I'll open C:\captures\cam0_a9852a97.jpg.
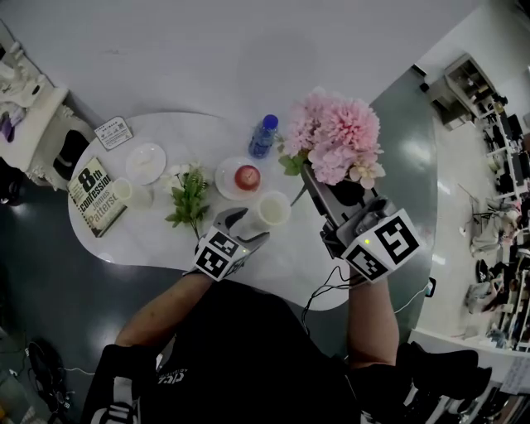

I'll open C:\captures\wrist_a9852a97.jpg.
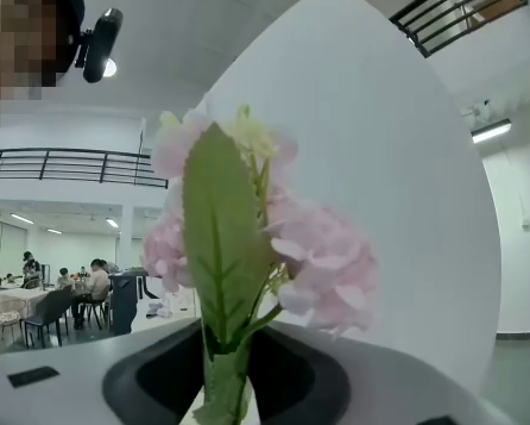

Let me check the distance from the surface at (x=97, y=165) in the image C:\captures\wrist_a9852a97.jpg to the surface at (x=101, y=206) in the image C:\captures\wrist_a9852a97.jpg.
Estimated: 3.0ft.
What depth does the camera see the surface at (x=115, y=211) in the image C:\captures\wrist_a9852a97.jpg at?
About 10.5ft.
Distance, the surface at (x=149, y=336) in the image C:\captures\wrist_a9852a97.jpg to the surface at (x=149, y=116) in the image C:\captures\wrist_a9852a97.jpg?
It comes to 17.9ft.
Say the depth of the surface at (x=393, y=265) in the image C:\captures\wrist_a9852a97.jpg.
I'd estimate 0.9ft.
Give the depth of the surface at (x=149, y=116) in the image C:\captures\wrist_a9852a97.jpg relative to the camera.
It's about 12.6ft away.
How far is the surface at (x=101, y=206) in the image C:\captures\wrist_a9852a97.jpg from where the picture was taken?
About 9.5ft.
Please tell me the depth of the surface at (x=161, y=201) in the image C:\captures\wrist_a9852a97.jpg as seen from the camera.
The depth is 11.6ft.
